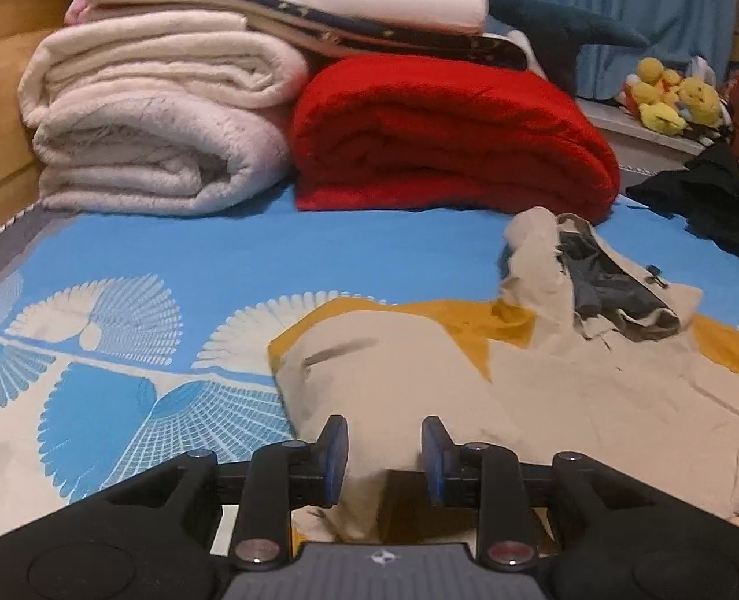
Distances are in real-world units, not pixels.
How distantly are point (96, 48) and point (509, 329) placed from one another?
34.38 inches

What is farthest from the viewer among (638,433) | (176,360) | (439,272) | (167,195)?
(167,195)

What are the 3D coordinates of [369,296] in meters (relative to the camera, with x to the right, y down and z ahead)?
(0.000, -0.004, 0.504)

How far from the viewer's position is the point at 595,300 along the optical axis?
45.6 centimetres

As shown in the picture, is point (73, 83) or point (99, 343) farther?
point (73, 83)

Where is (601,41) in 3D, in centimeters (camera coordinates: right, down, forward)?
(46.0, -53.5, 66.5)

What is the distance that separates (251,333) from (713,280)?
0.743 metres

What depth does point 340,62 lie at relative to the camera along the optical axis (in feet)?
2.222

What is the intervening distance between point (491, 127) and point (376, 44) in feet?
0.857

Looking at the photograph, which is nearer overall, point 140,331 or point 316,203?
point 140,331

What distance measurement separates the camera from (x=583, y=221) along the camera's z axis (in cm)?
63.4

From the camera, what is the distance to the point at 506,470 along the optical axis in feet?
0.288

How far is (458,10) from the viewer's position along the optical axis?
606mm

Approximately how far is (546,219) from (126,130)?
72.0 cm

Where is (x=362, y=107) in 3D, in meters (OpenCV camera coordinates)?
(-0.012, -0.293, 0.608)

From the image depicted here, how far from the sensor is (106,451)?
30.1 centimetres

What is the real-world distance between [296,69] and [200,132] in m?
0.199

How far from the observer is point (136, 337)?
430 mm

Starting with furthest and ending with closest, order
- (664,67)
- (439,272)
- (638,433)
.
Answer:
(664,67) → (439,272) → (638,433)

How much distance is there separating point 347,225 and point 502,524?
62.3 cm

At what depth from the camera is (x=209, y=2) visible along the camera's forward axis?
59.6 cm

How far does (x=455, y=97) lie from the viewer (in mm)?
589

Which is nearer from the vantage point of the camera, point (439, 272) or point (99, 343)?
point (99, 343)
